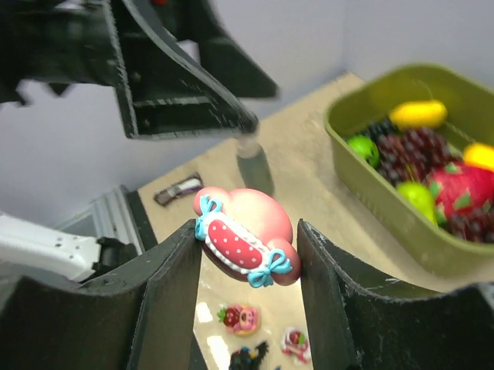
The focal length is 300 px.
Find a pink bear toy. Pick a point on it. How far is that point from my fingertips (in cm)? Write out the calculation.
Where the fingertips would meet: at (250, 226), depth ≈ 14.9 cm
Pink bear toy: at (242, 225), depth ≈ 11.9 cm
Forward = object depth - fingertip depth = 11.9 - 14.9 = -3.0 cm
Right of the fingertips ≈ -0.3 cm
Down from the fingertips ≈ -0.4 cm
Distance = √(forward² + right² + down²) = √((-3.0)² + (-0.3)² + (-0.4)²) = 3.0 cm
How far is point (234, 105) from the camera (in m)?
0.183
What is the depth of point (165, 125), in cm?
19.7
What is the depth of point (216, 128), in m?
0.191
